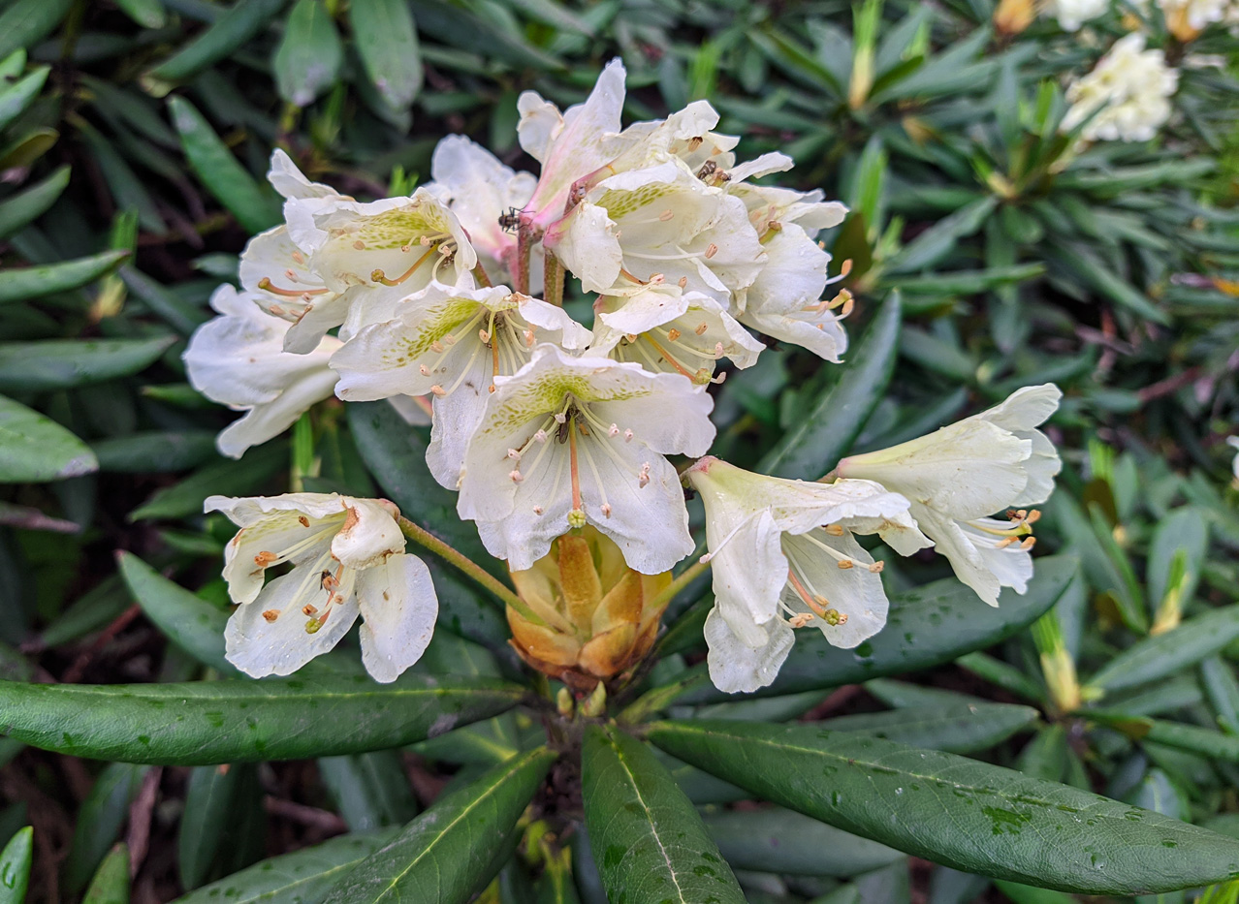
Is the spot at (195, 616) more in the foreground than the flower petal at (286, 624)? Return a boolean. False
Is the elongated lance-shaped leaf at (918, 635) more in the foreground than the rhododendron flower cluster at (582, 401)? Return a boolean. False
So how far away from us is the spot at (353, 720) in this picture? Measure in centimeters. Depth: 16.7 centimeters.
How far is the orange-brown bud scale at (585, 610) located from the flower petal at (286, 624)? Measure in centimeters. roughly 5.7 centimeters
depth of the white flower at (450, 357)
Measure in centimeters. Looks like 16.7 centimeters.
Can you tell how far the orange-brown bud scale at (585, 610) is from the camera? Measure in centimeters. It's about 17.7 centimeters away.
